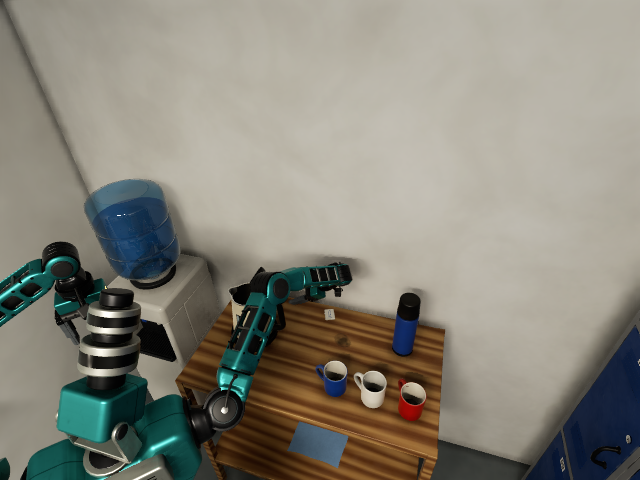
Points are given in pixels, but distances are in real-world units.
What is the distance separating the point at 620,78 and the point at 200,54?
43.48 inches

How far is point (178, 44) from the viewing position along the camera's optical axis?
3.739 feet

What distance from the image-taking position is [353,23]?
96.6cm

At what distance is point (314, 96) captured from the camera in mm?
1107

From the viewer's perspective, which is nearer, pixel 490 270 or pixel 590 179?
pixel 590 179

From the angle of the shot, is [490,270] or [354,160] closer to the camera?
[354,160]

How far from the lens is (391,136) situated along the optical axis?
1107 mm

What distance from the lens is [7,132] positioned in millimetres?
1309

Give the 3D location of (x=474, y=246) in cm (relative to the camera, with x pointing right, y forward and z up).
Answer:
(50.9, 123.8, -2.1)

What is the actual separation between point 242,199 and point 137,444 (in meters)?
0.884

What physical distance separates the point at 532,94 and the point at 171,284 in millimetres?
1397

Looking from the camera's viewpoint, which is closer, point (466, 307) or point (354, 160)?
point (354, 160)

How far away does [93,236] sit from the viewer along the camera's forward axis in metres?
1.722

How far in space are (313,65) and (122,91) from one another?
70.7 centimetres

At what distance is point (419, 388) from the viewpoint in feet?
3.906

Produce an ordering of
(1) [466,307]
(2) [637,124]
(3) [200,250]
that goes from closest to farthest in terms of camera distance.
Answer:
1. (2) [637,124]
2. (1) [466,307]
3. (3) [200,250]

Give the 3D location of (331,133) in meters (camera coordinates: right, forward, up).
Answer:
(0.035, 1.158, 0.328)

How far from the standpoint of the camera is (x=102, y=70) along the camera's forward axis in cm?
127.4

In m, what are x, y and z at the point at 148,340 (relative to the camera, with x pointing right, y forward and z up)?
(-0.770, 1.690, -0.451)

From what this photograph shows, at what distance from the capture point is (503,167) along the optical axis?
1063mm

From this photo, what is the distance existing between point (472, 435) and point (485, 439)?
0.061 meters

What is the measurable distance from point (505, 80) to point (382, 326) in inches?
37.62

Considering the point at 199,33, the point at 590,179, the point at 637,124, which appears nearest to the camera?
the point at 637,124
